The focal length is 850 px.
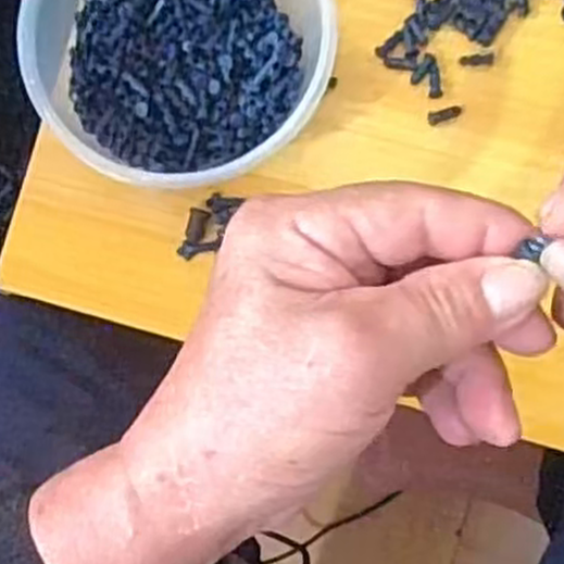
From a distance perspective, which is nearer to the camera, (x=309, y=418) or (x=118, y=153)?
(x=309, y=418)

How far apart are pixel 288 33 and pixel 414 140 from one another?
82 millimetres

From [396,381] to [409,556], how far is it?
74.0 centimetres

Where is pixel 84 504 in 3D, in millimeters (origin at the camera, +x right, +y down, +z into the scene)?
(-54, 60, 224)

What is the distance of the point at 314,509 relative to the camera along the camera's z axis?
2.956 feet

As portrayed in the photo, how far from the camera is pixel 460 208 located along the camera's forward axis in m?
0.231

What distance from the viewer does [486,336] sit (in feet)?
0.750

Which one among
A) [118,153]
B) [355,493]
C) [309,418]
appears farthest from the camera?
[355,493]

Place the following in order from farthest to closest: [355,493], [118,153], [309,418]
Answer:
[355,493] > [118,153] > [309,418]

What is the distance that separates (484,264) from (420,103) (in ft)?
0.770

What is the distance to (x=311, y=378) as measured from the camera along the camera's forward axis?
0.684 ft

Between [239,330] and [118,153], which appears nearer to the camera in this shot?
[239,330]

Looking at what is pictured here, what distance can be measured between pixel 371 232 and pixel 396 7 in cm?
26.0

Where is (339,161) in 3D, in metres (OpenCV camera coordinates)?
(0.029, -0.060, 0.442)

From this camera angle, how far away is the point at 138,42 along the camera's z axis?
43.4 cm

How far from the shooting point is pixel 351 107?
17.69 inches

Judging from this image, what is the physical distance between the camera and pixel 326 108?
1.472 ft

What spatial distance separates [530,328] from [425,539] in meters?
0.710

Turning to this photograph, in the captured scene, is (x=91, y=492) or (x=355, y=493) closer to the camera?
(x=91, y=492)

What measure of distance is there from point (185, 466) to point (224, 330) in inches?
1.46

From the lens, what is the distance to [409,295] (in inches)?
8.83

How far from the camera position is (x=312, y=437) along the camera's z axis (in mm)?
211

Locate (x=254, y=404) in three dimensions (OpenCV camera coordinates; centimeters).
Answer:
(-0.7, 3.1, 21.1)
